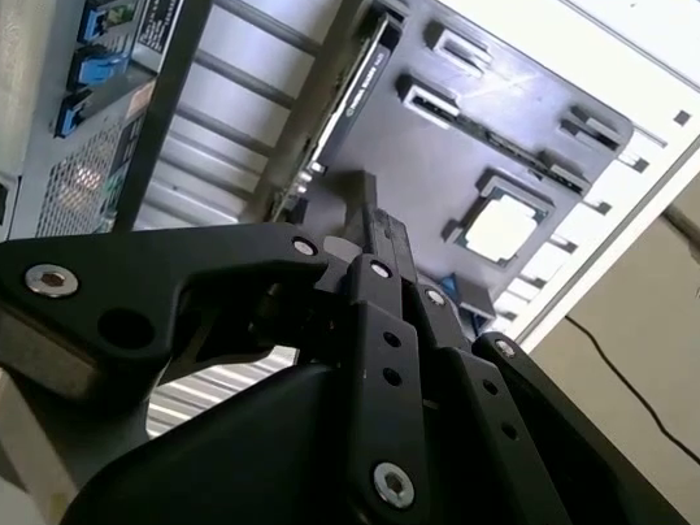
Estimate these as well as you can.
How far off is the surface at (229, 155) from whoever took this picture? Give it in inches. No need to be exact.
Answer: 15 inches.
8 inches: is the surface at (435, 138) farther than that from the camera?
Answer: Yes.
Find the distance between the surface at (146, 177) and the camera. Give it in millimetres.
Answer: 359 millimetres.
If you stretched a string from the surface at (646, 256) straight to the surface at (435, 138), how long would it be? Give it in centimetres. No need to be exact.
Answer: 129 centimetres.
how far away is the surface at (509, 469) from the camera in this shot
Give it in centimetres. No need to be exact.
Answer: 7 centimetres.
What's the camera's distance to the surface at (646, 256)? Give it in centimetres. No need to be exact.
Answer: 140 centimetres.
